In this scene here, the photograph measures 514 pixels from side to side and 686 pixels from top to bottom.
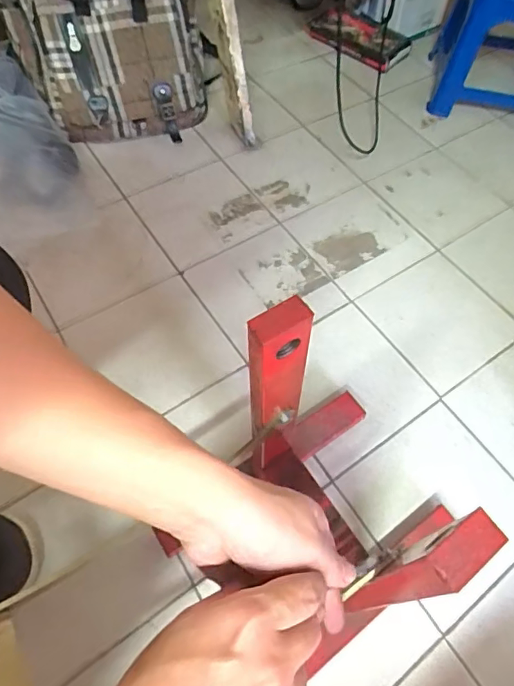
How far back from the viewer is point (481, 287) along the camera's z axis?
0.762 m

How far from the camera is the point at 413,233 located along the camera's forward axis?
81.2 centimetres

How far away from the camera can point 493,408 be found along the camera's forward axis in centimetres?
66.1

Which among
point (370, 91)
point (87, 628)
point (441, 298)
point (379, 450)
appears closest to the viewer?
point (87, 628)

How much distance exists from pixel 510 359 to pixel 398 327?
166 millimetres

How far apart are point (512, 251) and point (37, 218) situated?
0.772 m

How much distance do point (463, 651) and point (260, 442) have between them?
341 mm

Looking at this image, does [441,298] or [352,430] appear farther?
[441,298]

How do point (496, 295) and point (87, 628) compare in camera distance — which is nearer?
point (87, 628)

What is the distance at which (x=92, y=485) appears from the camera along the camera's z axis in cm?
26.8

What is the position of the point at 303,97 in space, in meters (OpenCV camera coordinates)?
(0.096, -0.507, 0.965)

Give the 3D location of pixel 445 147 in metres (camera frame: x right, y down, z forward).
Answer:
(0.368, -0.381, 0.904)

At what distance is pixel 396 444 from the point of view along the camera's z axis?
65.3 centimetres

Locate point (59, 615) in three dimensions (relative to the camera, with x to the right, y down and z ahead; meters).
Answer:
(-0.211, 0.292, 0.580)

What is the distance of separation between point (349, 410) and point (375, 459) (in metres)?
0.073

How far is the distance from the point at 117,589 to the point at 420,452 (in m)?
0.395

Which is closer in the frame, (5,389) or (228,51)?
(5,389)

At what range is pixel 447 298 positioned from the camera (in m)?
0.749

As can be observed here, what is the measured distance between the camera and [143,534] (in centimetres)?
60.2

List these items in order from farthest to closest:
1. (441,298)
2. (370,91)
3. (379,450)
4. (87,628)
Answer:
(370,91) → (441,298) → (379,450) → (87,628)

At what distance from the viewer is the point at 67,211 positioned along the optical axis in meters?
0.788

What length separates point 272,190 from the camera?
34.46 inches

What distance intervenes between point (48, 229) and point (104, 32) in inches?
14.03
